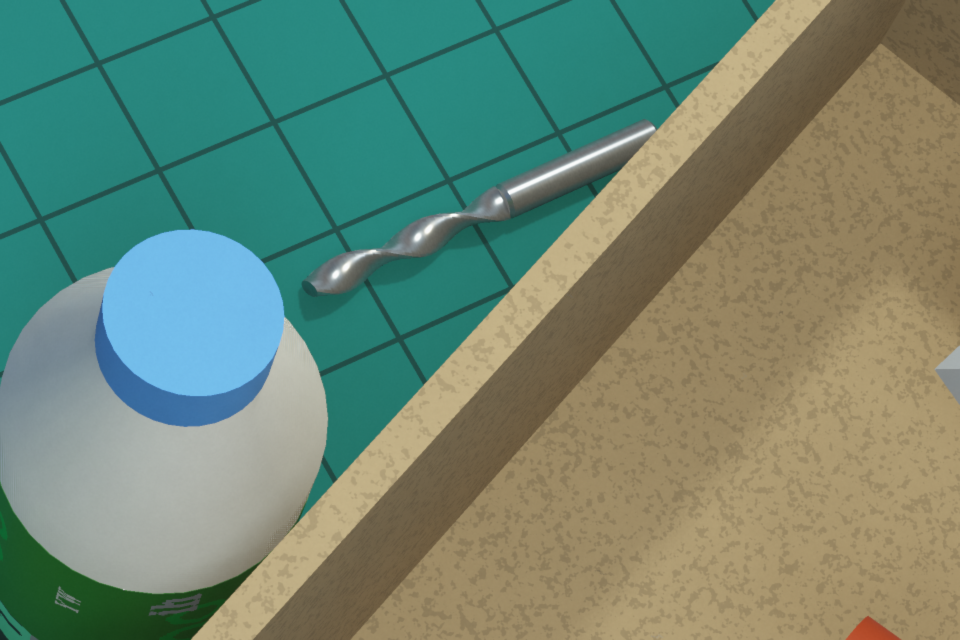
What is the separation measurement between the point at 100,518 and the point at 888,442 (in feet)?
0.686

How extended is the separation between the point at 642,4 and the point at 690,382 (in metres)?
0.091

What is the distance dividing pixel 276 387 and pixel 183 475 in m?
0.022

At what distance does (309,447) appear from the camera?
2.112 ft

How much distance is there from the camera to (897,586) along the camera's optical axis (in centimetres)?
76.3

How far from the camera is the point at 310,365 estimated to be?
0.652 metres

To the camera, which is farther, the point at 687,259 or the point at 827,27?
the point at 687,259

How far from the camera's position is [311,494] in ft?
2.460

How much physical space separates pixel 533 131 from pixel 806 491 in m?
0.098

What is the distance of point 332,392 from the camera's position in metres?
0.760

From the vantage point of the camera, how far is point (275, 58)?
78.9cm

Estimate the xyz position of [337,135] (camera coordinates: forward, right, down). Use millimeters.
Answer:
(785, -30, -39)

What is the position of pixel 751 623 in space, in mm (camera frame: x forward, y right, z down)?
(753, 55, 62)

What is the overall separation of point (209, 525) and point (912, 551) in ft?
0.628

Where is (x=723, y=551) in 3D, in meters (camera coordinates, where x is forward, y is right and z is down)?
(0.759, 0.050, 0.047)

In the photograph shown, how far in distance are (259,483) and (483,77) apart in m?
0.186

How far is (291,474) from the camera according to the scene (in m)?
0.640

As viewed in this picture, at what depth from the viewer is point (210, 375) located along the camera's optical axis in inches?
23.82

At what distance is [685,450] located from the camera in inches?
30.18
